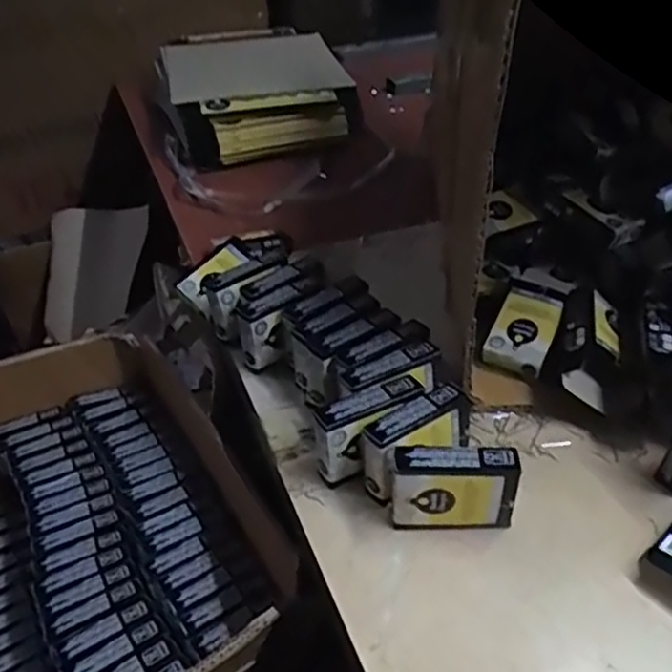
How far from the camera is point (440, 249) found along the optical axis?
65.7cm

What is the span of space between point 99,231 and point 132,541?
0.84 m

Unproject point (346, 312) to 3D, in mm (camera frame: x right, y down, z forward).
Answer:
(8, -17, 513)

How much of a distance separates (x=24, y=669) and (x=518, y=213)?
0.55m

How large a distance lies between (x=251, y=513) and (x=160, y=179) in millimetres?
511

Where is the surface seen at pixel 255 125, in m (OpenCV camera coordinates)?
(-0.101, -0.264, 0.863)

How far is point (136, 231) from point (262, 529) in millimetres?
651

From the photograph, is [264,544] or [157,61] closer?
[264,544]

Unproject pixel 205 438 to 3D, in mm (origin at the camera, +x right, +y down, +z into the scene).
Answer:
(-112, 88, 590)

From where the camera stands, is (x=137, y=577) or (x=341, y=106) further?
(x=341, y=106)

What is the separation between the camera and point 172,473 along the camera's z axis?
0.61 meters

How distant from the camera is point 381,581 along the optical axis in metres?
0.40

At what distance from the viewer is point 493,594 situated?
0.39 meters

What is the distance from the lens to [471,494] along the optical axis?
0.40 meters

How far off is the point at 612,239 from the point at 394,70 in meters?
0.67

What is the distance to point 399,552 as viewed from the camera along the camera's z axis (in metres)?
0.41

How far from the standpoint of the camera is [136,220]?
1062mm

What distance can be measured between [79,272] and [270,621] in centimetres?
100.6

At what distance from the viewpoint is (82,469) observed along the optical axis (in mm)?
632

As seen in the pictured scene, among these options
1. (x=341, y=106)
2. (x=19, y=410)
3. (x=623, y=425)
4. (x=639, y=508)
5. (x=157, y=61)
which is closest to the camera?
(x=639, y=508)

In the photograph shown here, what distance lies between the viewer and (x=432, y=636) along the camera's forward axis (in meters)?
0.37

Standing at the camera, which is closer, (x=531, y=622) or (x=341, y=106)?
(x=531, y=622)

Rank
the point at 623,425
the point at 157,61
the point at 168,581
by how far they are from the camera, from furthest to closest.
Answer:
the point at 157,61, the point at 168,581, the point at 623,425
